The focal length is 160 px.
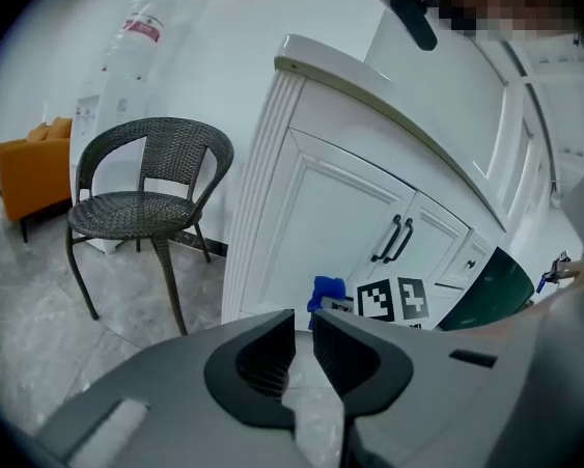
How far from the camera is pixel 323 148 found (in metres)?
0.244

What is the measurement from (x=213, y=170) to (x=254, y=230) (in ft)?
1.596

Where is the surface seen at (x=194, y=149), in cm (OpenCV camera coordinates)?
(-40.1, -33.9, 54.7)

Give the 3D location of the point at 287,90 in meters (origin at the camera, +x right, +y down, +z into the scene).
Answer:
(-0.012, -0.230, 0.201)

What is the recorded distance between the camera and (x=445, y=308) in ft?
1.608

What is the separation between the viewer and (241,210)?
0.941ft

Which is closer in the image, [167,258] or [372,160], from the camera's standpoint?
[372,160]

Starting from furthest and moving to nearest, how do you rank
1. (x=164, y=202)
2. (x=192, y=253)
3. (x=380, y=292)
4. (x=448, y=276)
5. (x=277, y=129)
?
(x=192, y=253) → (x=164, y=202) → (x=448, y=276) → (x=277, y=129) → (x=380, y=292)

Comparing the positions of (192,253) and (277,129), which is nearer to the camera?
(277,129)

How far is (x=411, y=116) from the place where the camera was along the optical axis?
18.6 centimetres

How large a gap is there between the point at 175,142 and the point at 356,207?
2.418 feet

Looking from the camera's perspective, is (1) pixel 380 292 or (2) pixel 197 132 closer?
(1) pixel 380 292

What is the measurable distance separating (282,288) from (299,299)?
5.9 centimetres

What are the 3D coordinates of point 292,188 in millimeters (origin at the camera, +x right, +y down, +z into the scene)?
(-1, -81, 273)

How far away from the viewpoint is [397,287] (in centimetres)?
15.5

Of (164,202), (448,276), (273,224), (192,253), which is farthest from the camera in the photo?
(192,253)

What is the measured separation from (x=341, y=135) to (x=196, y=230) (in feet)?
2.350

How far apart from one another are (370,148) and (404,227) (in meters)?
0.198

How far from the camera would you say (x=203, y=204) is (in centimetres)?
40.5

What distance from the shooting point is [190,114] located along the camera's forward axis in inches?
22.47

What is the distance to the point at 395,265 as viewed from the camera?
1.185 feet

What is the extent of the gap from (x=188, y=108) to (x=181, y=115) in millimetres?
49

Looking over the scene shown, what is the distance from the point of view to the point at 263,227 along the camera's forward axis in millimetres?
303
